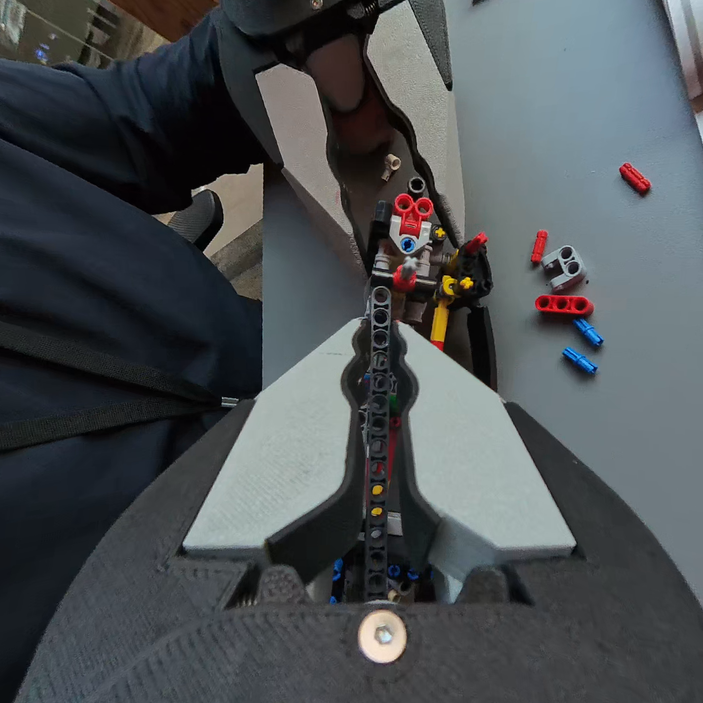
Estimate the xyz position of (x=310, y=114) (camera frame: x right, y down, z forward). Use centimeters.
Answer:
(-1.7, -10.4, 18.0)

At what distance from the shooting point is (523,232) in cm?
19.9

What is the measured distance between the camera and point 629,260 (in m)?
0.162

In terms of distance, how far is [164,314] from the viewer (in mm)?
338

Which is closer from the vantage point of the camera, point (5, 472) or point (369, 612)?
point (369, 612)

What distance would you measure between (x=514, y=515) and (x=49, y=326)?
330 millimetres

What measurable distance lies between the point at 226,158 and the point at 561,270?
33.8 centimetres

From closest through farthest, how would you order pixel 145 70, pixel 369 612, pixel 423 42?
pixel 369 612 < pixel 423 42 < pixel 145 70

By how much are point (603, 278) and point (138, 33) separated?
485.8 centimetres

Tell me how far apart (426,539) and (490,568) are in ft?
0.045

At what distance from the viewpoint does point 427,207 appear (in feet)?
0.532

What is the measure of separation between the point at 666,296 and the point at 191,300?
0.342m

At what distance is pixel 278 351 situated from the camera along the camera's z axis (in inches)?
13.56

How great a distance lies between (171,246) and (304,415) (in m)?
0.342

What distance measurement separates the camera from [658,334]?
0.495ft

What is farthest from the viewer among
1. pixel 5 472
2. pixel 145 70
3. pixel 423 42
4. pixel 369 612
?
pixel 145 70

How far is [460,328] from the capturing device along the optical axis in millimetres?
217

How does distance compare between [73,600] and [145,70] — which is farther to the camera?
[145,70]

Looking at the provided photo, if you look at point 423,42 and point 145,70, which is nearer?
point 423,42

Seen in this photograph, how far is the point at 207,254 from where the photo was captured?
2207 mm

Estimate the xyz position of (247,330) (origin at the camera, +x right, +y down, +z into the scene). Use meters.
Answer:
(-0.100, -0.020, 0.398)

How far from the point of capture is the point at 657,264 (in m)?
0.154

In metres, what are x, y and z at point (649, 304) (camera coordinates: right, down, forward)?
(0.122, -0.019, 0.154)
